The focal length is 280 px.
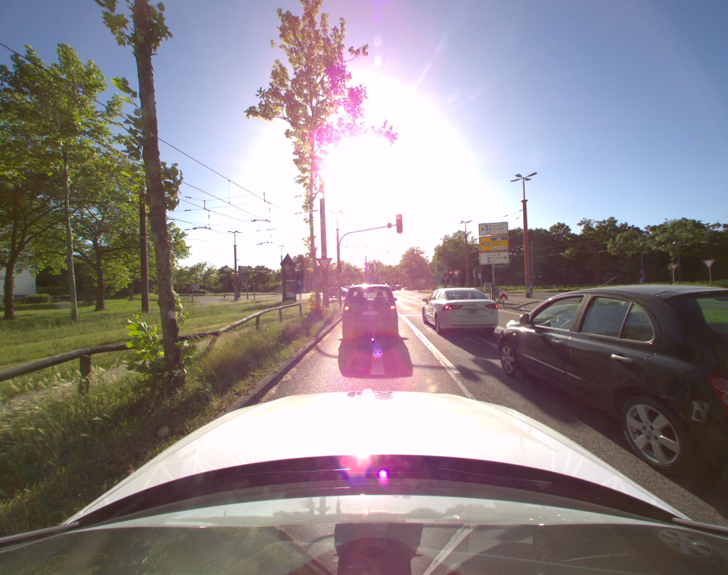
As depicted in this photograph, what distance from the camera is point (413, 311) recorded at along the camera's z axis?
1674 cm

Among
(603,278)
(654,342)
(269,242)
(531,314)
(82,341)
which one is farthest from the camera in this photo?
(603,278)

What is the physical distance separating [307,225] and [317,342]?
22.5 feet

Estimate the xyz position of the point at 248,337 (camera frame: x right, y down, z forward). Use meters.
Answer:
(-2.73, 1.18, 6.65)

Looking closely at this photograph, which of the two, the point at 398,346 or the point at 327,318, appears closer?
the point at 398,346

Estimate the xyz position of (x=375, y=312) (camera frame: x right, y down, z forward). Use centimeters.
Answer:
(34, 74, 819)

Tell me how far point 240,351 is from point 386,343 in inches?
146

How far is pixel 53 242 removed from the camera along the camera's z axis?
2449 cm

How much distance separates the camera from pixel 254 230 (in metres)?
22.7

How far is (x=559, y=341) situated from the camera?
3.41 m

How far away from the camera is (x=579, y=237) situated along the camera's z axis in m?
63.7

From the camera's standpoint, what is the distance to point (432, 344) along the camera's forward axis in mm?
7289

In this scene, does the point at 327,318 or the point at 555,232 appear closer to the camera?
the point at 327,318

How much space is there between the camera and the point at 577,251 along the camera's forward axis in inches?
2407

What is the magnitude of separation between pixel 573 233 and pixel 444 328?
74.4 metres

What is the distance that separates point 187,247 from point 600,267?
73.4 meters

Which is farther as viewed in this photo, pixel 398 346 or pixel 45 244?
pixel 45 244

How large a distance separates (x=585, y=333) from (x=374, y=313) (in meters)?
5.49

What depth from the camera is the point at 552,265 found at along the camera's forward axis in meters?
59.3

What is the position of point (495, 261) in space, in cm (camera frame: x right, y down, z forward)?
(1038, -206, 2199)

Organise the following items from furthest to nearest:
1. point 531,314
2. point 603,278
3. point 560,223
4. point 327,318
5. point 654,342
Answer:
point 560,223 → point 603,278 → point 327,318 → point 531,314 → point 654,342

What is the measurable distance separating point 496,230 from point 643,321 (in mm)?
21409

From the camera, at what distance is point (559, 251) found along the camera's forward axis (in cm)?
5909
